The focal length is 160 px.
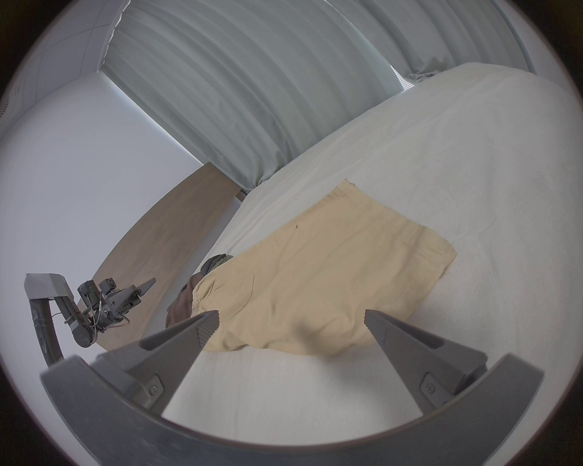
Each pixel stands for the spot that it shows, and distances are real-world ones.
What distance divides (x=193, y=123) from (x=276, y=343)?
4.947 ft

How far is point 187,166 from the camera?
1.133 m

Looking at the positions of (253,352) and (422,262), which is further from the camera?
(253,352)

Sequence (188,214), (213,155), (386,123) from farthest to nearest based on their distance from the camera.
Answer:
(213,155) > (188,214) > (386,123)

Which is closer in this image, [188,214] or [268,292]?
[268,292]

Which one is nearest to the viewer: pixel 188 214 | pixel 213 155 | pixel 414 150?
pixel 414 150

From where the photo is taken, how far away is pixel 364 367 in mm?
105

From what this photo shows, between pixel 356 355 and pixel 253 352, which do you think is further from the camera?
pixel 253 352

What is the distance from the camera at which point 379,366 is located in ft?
0.319

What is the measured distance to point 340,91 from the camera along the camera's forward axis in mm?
711

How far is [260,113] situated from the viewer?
914 millimetres

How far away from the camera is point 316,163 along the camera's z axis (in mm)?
607

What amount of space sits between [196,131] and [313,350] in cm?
153.7

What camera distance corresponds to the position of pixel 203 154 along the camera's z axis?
45.76 inches

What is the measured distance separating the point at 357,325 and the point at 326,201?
234 mm

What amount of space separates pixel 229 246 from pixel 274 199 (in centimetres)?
27.7

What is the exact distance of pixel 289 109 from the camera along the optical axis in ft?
2.813

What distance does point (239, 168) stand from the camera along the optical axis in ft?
4.069

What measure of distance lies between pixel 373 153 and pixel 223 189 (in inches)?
47.46

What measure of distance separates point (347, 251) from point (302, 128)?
1042 mm

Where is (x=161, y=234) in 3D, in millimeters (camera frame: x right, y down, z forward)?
(-801, 3, 811)

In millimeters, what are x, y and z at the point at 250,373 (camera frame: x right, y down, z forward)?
(-56, 198, 175)

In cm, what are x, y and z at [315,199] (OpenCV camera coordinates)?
(6.3, -8.6, 38.7)
